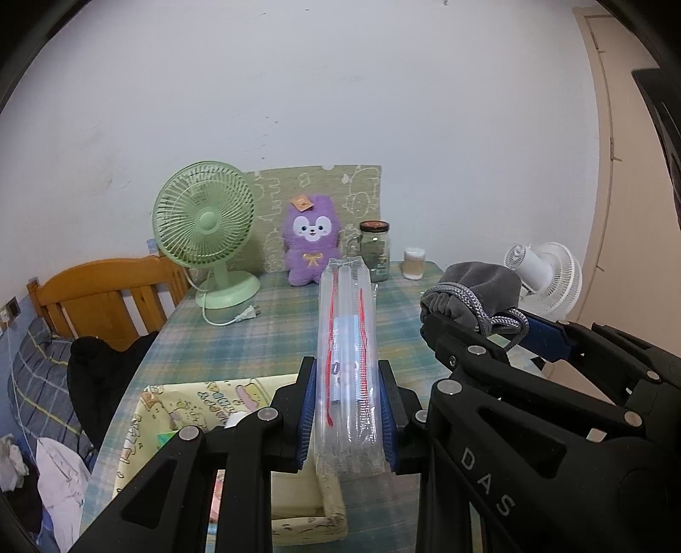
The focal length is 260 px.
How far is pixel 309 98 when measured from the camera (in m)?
0.509

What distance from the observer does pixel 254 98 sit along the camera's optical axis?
0.484m

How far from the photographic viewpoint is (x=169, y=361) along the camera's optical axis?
391 mm

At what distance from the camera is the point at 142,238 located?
23.16 inches

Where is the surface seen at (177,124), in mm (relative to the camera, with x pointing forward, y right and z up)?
(467, -433, 451)

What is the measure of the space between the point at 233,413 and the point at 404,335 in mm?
318

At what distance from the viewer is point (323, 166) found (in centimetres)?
60.7

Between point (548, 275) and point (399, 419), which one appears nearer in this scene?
point (399, 419)

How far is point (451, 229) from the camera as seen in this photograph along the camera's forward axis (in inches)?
29.10

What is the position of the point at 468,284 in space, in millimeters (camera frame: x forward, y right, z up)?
(126, 65, 7)

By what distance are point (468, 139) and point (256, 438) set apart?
839mm

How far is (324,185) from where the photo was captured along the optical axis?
0.631 m

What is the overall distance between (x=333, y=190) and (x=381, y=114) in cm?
24.7

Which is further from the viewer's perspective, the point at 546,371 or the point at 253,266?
the point at 546,371

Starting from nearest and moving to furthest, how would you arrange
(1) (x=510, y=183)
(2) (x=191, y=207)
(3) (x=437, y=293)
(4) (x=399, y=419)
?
(4) (x=399, y=419)
(3) (x=437, y=293)
(2) (x=191, y=207)
(1) (x=510, y=183)

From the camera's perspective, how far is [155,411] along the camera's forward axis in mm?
210

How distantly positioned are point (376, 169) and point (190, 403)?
651 mm
